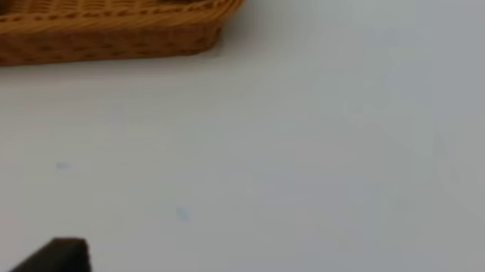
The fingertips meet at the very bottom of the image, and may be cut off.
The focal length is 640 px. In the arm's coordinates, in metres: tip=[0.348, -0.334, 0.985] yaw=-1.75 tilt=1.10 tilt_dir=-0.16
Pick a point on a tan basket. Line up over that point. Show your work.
Tan basket: at (94, 38)
Going straight down, the gripper lands: below the image
Error right in the image ≈ -0.173 m
Error up in the image ≈ 0.319 m
Image right, in the arm's axes = (cos(yaw), sin(yaw)) = (cos(-1.75), sin(-1.75)) = (-0.178, -0.984)
Image up, in the arm's axes = (-sin(yaw), cos(yaw)) = (0.984, -0.178)
Move = error right · image right + error up · image up = -0.173 · (-0.178, -0.984) + 0.319 · (0.984, -0.178) = (0.345, 0.113) m
New position = tip + move = (0.348, -0.334) + (0.345, 0.113) = (0.693, -0.221) m
Distance to move = √(0.345² + 0.113²) = 0.363 m
Lined up to begin with (within 0.02 m)? 0.363 ≥ 0.02, so no
